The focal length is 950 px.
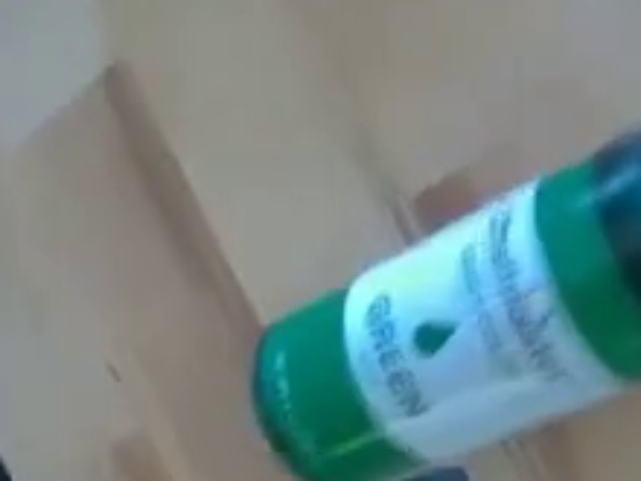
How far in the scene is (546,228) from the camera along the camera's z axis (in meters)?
0.131

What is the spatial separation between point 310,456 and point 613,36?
8.5 centimetres

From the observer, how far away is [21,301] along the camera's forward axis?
24.1cm

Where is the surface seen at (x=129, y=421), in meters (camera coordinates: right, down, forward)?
(-0.043, 0.042, 0.229)

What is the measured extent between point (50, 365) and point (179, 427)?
0.128 feet

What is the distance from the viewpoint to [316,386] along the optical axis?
0.155m

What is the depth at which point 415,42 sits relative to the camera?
174 mm

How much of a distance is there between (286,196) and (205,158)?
2.1 cm

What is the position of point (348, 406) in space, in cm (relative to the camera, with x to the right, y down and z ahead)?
(0.5, 2.6, 15.1)

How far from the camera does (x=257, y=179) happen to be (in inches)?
7.75

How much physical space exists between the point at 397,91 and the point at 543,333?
6.3cm

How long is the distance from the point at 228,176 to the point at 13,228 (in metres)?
0.065

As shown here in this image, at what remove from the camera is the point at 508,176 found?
0.167 m

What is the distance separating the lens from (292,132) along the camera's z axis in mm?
191

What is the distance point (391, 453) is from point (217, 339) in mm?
68

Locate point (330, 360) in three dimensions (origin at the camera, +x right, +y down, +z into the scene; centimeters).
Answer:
(0.2, 1.9, 15.4)

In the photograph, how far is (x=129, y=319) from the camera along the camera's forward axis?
8.78 inches

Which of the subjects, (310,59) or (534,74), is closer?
(534,74)

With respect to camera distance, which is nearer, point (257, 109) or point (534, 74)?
point (534, 74)

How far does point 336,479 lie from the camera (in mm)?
159
